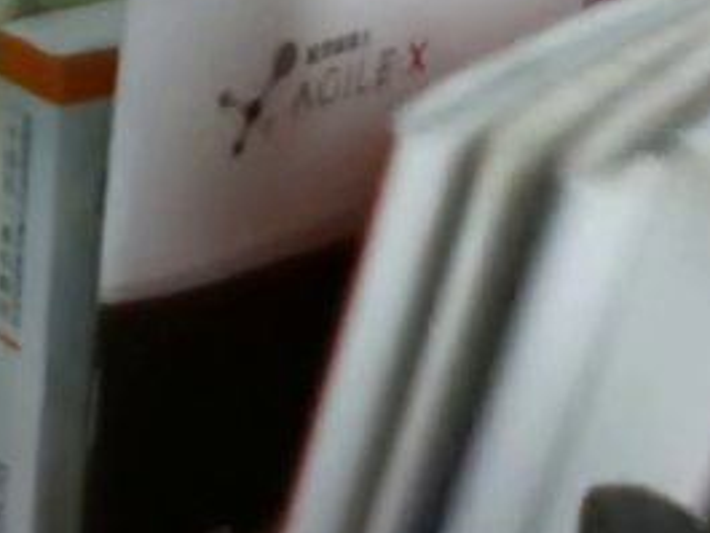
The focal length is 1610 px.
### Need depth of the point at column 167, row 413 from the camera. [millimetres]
around 260 millimeters

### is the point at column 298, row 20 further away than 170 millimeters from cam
yep

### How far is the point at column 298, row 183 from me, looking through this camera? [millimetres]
around 262 millimeters

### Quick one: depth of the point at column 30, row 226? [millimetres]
around 254 millimeters

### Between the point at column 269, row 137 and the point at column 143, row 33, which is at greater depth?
the point at column 269, row 137

